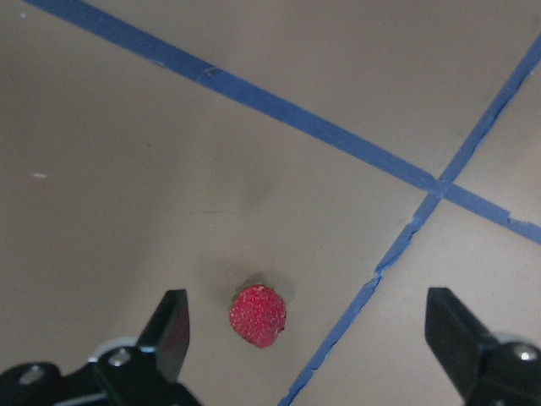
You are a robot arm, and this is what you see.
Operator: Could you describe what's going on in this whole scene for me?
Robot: A single red strawberry rests on a plain, dull beige-grey surface marked with two crossing strips of blue tape. The black fingers of a gripper poke in from the lower left and lower right, with the strawberry lying between them.
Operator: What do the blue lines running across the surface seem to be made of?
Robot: Blue adhesive tape
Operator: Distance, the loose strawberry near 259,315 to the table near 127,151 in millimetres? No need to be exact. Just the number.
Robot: 105
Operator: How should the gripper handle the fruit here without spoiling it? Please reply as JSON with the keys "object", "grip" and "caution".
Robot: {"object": "strawberry", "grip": "close gently on opposite sides with light force", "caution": "soft fruit bruises and crushes easily"}
